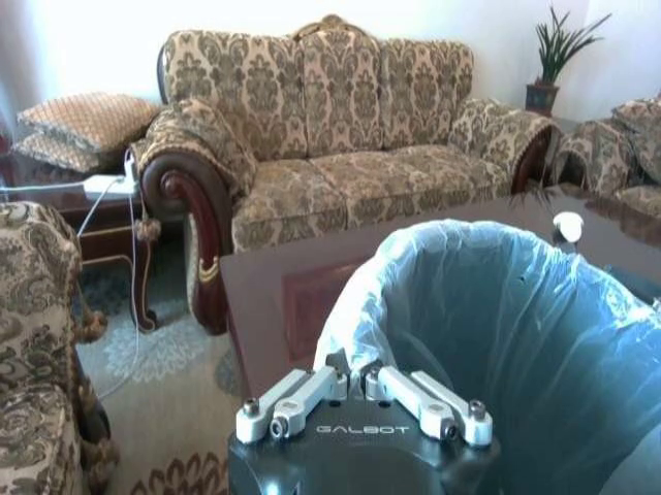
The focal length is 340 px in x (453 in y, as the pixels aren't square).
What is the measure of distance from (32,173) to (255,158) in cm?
100.9

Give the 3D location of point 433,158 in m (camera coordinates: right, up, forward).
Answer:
(0.617, 0.439, 2.123)

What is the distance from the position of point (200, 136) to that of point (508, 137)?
1781 mm

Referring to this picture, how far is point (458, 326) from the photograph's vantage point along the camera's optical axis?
0.971 ft

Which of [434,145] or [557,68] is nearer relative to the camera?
[434,145]

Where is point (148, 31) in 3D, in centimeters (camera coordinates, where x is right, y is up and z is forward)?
(-106.5, 93.4, 189.2)

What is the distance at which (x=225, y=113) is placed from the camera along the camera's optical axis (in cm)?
184.5

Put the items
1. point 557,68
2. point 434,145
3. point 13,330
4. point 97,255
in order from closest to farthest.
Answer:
point 13,330 → point 97,255 → point 434,145 → point 557,68

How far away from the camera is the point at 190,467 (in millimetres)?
1142

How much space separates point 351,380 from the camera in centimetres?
19.2

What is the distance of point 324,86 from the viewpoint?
6.782ft

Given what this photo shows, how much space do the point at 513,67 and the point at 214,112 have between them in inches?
106.52

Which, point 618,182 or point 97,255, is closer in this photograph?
point 97,255

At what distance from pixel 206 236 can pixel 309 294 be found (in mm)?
753

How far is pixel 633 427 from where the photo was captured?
235 millimetres

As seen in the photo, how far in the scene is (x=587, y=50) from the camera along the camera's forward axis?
3.211 metres

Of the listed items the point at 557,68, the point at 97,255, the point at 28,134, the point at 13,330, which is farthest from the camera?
the point at 557,68

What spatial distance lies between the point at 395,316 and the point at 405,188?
155.3 centimetres

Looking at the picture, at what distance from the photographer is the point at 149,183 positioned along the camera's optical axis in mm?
1303

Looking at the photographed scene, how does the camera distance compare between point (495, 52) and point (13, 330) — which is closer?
point (13, 330)

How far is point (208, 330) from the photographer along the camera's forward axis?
5.195ft

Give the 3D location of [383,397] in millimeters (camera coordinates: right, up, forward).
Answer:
(25, -58, 175)

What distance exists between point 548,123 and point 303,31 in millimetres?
1573
